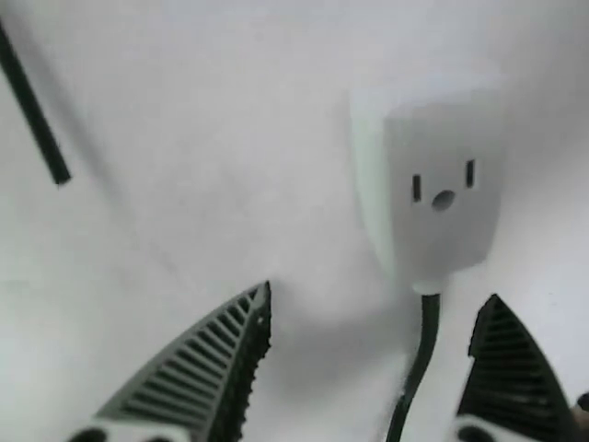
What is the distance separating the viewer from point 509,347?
98mm

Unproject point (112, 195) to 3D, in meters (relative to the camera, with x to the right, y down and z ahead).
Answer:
(-0.044, -0.005, 0.106)

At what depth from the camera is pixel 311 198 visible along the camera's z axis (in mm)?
117

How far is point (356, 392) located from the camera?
0.17 metres

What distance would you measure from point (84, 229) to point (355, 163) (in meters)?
0.07

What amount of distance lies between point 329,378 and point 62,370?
9.3 cm

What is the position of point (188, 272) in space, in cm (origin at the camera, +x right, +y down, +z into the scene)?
(-2.8, 1.7, 12.3)

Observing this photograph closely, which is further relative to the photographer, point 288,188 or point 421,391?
point 421,391

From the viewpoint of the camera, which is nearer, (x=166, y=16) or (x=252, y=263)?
(x=166, y=16)

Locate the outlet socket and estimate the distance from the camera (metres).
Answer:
(442, 193), 0.116 metres

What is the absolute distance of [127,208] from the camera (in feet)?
0.36

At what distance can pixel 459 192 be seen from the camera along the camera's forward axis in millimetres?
116

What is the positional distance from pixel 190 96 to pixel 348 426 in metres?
0.15

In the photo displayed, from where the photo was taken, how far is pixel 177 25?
88 millimetres

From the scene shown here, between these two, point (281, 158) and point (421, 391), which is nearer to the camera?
point (281, 158)

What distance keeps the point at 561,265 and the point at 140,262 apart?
0.14 meters

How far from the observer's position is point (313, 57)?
97 millimetres

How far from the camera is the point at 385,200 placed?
0.373 feet
